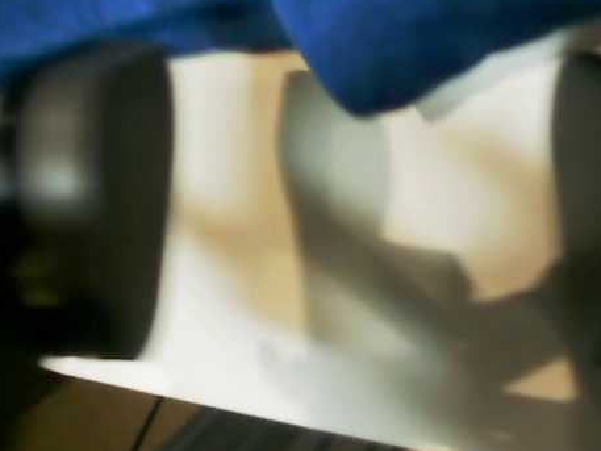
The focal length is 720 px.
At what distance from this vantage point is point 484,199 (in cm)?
14.2

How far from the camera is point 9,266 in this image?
8.5cm

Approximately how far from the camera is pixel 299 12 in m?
0.119

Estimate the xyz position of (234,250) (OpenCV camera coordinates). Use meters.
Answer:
(-0.016, 0.006, 0.183)

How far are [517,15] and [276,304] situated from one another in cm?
9.7

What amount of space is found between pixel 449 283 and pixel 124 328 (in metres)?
0.080

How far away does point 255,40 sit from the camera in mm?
154

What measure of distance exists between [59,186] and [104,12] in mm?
90

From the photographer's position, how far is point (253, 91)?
6.38 inches

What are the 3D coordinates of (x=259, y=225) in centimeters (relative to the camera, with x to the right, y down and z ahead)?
(-0.9, 0.0, 17.5)

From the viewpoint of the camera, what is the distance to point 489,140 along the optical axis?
13.7cm

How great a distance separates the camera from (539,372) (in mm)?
153

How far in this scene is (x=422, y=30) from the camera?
11.6cm

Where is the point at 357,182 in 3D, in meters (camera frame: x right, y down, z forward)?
(0.013, -0.010, 0.156)

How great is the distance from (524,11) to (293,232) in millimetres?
79

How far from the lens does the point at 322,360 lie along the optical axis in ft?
0.598

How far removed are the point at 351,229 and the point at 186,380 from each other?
7.9 centimetres
